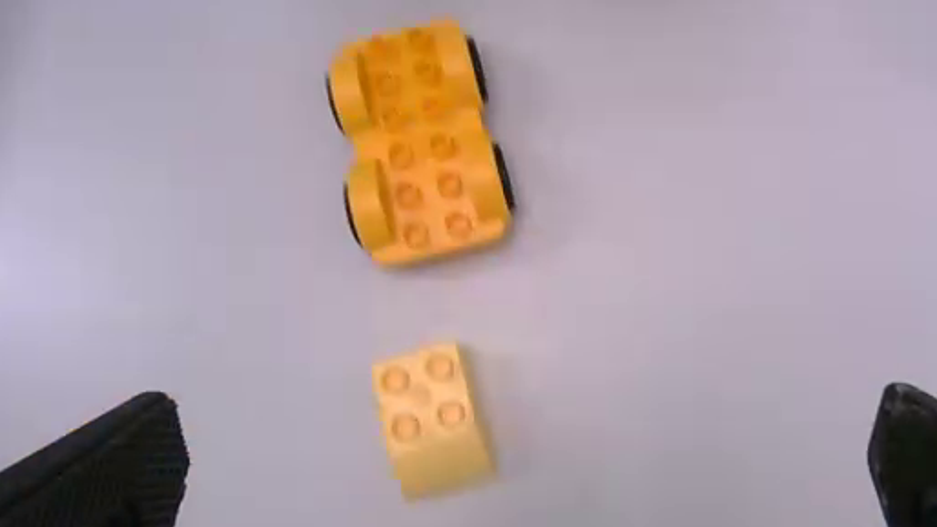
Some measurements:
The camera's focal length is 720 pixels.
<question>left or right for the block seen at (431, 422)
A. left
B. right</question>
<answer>A.</answer>
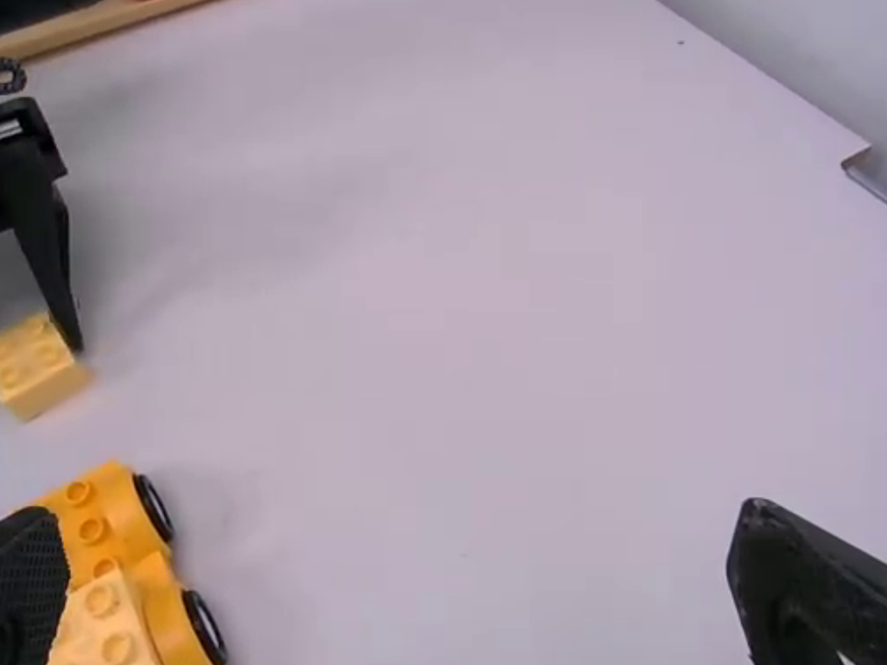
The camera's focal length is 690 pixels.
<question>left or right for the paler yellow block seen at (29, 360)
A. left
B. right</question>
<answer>A.</answer>
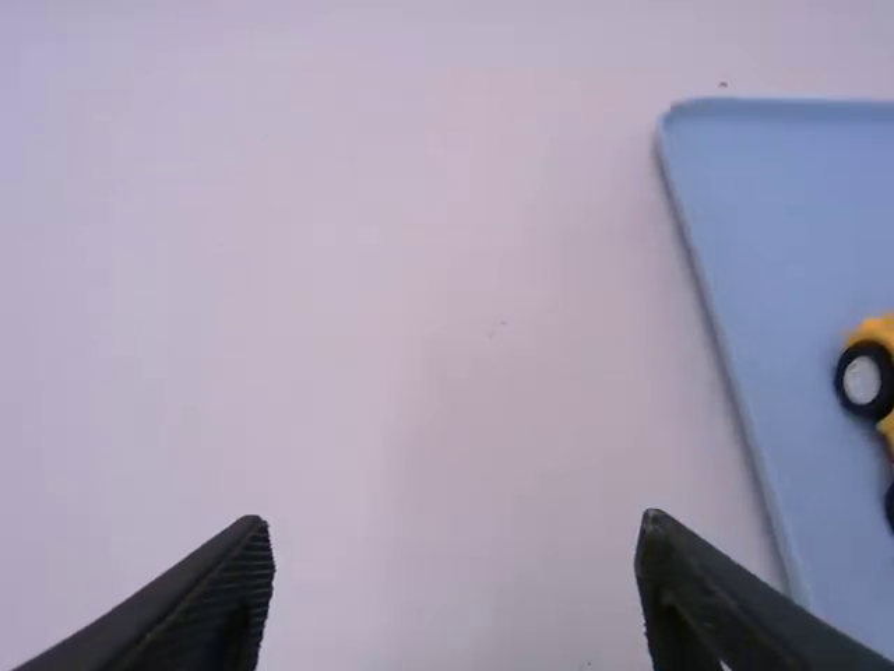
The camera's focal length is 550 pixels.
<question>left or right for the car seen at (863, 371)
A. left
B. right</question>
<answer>B.</answer>
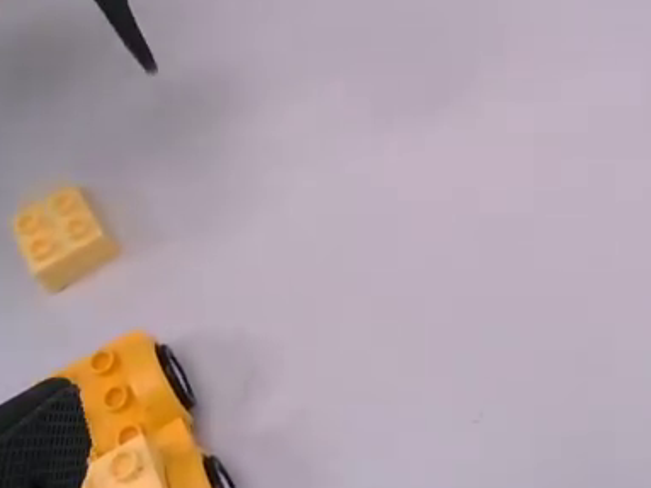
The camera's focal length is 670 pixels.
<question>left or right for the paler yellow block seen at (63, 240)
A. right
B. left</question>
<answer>B.</answer>
